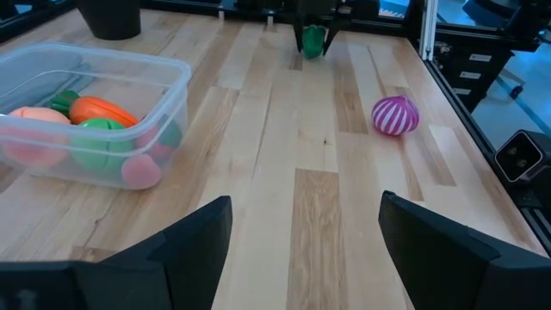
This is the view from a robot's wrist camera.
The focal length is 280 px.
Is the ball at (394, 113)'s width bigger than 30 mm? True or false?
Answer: True.
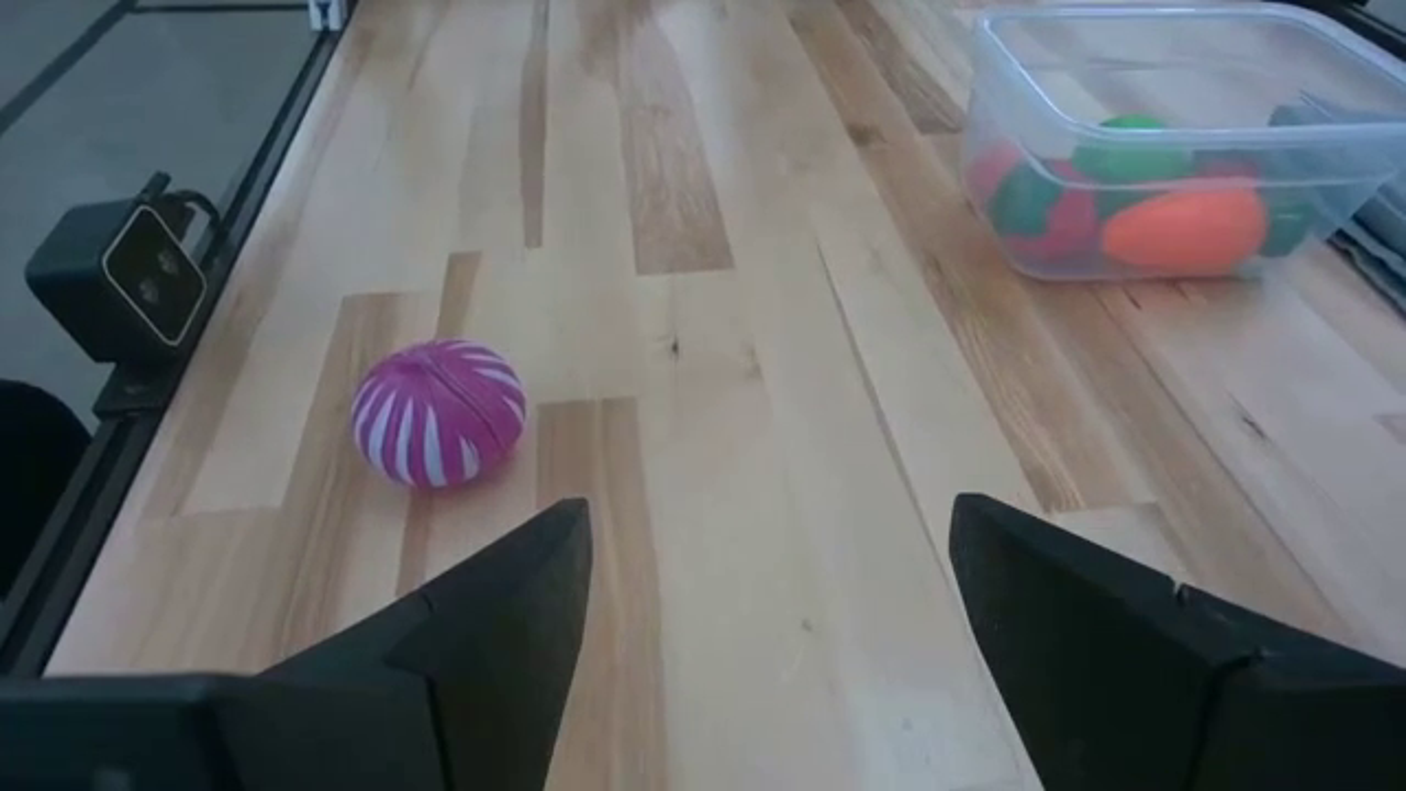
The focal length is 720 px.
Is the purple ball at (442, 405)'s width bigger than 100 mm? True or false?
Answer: False.
